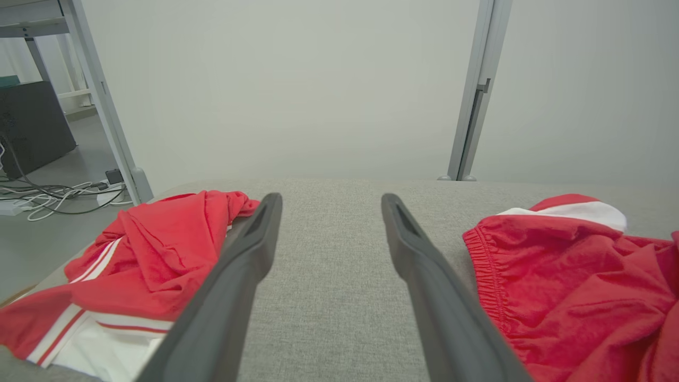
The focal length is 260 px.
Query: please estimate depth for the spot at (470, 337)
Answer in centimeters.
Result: 5.5 cm
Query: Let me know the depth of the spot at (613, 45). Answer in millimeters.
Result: 553 mm
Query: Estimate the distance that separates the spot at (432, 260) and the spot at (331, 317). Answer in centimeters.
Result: 17.0 cm
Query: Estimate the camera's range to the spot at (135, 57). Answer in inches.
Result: 26.1 in
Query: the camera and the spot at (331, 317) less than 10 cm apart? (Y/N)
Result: N
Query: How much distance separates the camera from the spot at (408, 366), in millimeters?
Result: 181 mm
